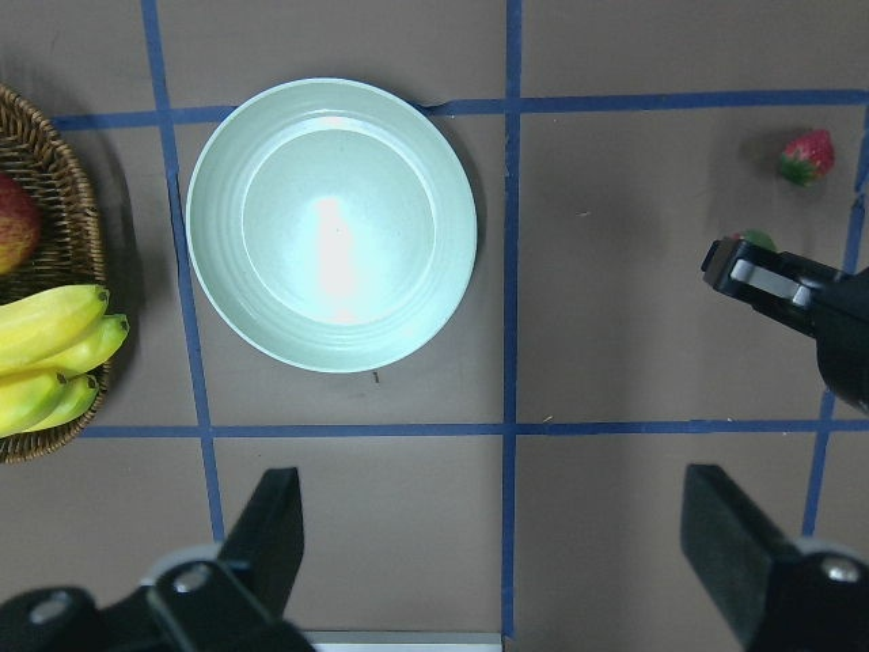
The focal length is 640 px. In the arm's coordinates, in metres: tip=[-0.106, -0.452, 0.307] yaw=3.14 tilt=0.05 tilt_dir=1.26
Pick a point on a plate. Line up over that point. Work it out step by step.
Plate: pixel (333, 216)
Where the gripper would land: (477, 269)
Offset right in the picture ≈ -0.100 m
Offset up in the picture ≈ 0.040 m
Picture right, in the arm's axes = (cos(yaw), sin(yaw)) = (cos(3.14), sin(3.14)) = (-1.000, 0.002)
Picture up, in the arm's axes = (-sin(yaw), cos(yaw)) = (-0.002, -1.000)
Move = offset right × picture right + offset up × picture up = -0.100 × (-1.000, 0.002) + 0.040 × (-0.002, -1.000) = (0.100, -0.040) m
New position = tip + move = (-0.106, -0.452) + (0.100, -0.040) = (-0.006, -0.492) m
Distance to move = √(0.100² + (-0.040)²) = 0.108 m
Lined up to begin with (within 0.02 m)? 0.108 ≥ 0.02, so no
